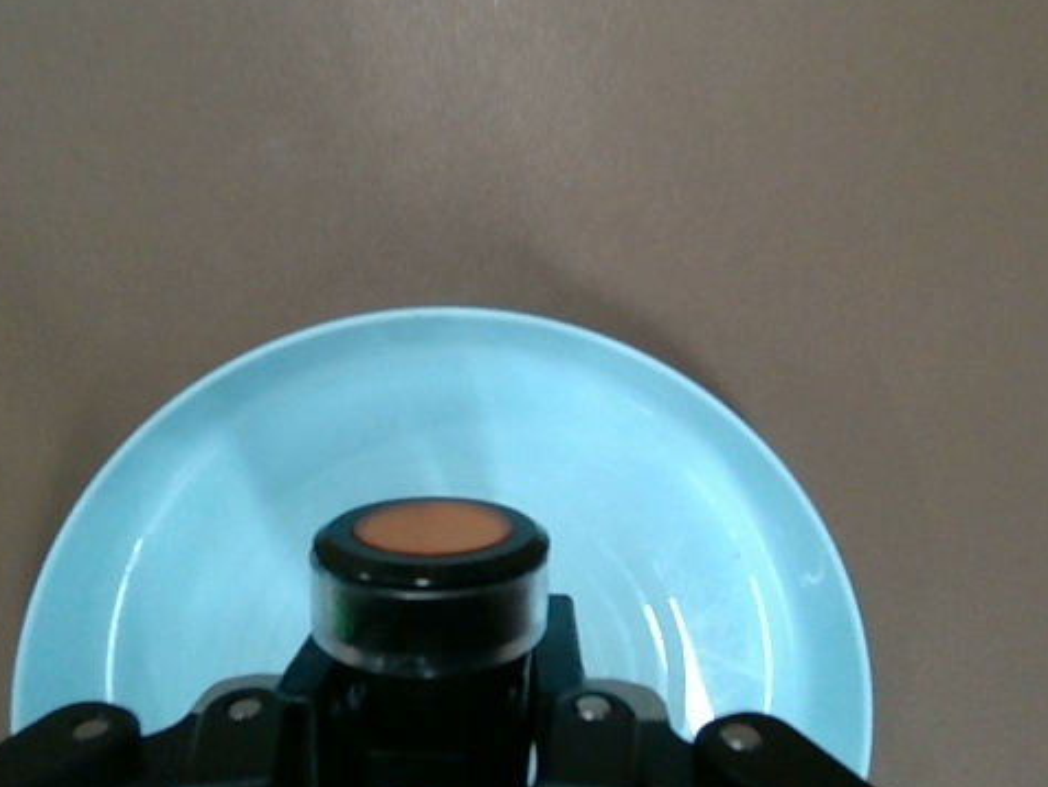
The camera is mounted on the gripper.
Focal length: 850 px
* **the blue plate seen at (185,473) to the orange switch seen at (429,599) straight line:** 9.5 cm
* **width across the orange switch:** 3.4 cm
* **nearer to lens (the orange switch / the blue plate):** The orange switch
